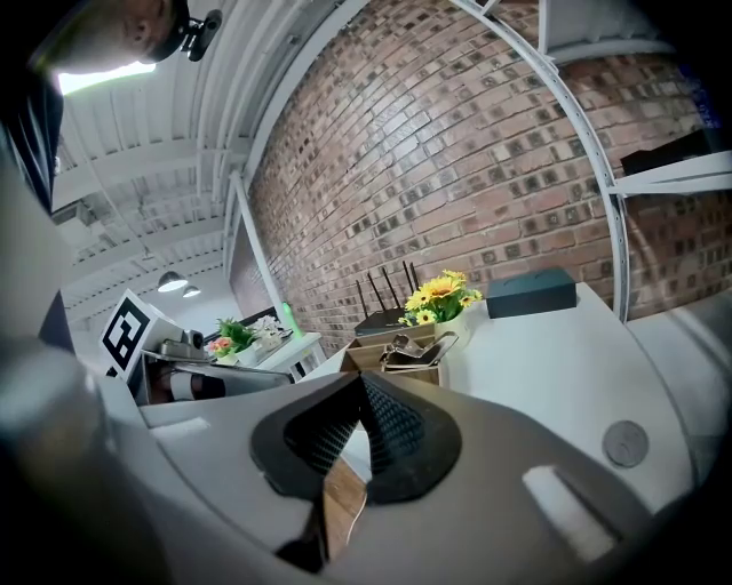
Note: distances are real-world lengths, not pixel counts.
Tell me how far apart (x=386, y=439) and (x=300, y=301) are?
157.3 cm

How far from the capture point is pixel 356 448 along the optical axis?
22.6 cm

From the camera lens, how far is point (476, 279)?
21.59 inches

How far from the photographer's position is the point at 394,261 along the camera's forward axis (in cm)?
75.4

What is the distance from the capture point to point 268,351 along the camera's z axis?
884 millimetres

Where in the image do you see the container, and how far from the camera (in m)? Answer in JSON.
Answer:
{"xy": [368, 358], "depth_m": 0.338}

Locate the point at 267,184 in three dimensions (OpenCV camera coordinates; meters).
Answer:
(-0.856, -0.921, 1.274)

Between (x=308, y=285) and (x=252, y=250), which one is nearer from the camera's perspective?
(x=308, y=285)

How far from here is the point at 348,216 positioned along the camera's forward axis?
832mm

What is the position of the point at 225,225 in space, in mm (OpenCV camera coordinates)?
(-2270, -1038, 2306)

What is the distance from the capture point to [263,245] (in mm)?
1721

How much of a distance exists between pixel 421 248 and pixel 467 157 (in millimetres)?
361

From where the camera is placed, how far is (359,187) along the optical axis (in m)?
0.73

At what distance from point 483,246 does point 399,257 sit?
33.2 cm

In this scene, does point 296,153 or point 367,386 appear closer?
point 367,386

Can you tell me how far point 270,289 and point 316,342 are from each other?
0.87m

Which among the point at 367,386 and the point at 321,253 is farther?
the point at 321,253

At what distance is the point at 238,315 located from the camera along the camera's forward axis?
3.67m
